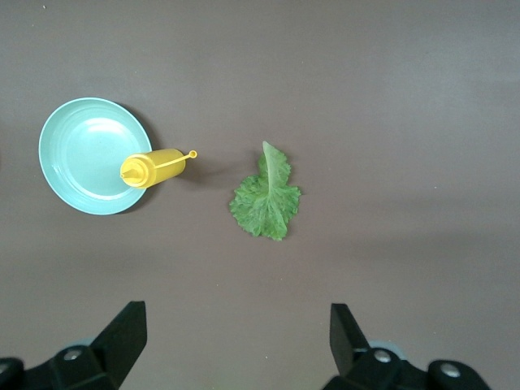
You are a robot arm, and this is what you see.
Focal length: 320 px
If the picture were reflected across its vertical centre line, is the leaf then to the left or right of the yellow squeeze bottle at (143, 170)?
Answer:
left
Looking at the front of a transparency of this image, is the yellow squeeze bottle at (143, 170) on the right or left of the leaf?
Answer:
left
